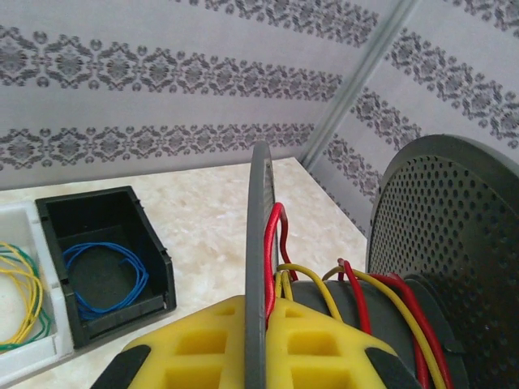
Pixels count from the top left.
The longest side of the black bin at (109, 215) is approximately 0.179 m.
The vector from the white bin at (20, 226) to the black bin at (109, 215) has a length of 0.110 m.
